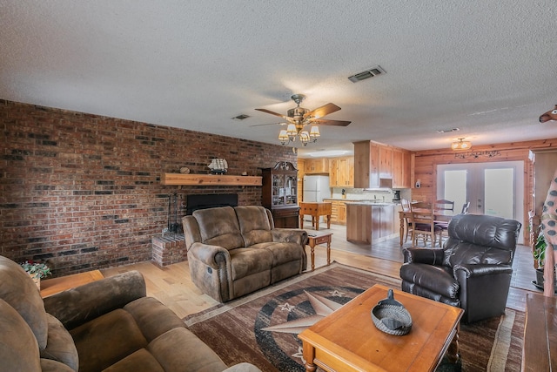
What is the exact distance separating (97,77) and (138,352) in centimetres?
240

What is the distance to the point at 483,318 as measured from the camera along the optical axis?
2.42 meters

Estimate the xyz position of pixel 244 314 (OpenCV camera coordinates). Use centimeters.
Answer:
(-35, 129, 255)

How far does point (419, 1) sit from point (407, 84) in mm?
1256

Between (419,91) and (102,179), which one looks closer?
(419,91)

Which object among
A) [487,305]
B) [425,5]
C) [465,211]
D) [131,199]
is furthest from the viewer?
[465,211]

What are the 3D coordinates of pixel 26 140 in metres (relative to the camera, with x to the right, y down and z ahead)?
(-3.28, -0.59, 3.29)

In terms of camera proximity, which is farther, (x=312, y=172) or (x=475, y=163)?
(x=312, y=172)

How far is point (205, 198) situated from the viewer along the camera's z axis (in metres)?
4.98

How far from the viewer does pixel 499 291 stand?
245 cm

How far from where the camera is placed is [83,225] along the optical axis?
3717mm

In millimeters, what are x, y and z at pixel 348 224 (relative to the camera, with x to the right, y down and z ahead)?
(1649, 902, 5953)

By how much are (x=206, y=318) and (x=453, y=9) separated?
3042 mm

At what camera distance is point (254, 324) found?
2367 mm

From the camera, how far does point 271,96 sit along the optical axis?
2846 mm

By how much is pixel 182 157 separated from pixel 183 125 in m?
0.60

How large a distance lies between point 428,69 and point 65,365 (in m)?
2.98

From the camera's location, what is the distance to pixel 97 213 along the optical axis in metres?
3.84

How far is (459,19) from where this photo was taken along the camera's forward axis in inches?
59.9

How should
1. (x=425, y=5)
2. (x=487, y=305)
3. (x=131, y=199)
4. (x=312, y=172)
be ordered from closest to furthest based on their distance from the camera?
(x=425, y=5)
(x=487, y=305)
(x=131, y=199)
(x=312, y=172)

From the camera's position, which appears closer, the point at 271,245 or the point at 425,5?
the point at 425,5

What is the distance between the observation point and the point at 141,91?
9.05 feet

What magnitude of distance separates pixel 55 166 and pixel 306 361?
4.02 m
